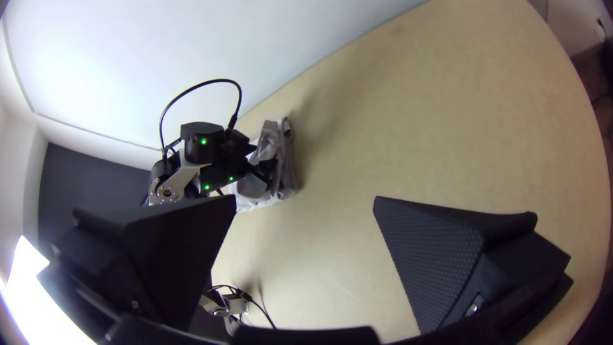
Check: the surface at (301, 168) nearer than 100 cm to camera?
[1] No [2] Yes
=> [2] Yes
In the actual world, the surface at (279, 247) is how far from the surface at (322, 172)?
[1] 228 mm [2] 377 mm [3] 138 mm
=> [1] 228 mm
